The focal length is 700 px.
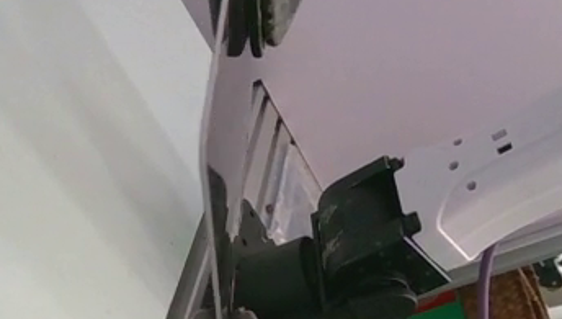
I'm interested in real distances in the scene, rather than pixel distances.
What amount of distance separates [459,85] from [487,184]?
36.3 cm

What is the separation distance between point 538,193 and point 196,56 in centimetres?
34.0

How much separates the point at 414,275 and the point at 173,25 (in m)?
0.313

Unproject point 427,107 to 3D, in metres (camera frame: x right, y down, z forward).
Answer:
(0.152, -0.052, 0.760)

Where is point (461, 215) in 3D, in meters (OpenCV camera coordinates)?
(0.102, 0.032, 0.405)

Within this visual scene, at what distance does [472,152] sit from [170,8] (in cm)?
32.0

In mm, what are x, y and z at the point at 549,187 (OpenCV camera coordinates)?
(145, 16, 390)

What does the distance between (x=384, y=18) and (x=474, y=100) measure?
129 millimetres

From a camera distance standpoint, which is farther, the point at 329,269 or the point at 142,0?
the point at 142,0

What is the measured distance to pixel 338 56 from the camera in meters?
0.742

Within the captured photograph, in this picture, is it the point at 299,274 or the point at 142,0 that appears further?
the point at 142,0

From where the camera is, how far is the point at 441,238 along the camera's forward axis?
41.1cm

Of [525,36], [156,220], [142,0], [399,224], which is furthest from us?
[525,36]

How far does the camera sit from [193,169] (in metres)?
0.536

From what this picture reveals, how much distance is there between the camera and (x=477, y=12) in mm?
708

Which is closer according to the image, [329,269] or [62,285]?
[62,285]

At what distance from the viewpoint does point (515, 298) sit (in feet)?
2.767

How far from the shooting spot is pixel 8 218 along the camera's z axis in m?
0.325

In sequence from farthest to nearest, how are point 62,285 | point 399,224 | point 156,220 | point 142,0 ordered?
point 142,0 → point 156,220 → point 399,224 → point 62,285

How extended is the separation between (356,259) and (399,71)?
362 mm

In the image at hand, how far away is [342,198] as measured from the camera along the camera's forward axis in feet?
1.497

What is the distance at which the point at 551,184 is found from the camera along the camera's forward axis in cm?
39.0

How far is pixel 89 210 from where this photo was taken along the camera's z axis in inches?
15.24
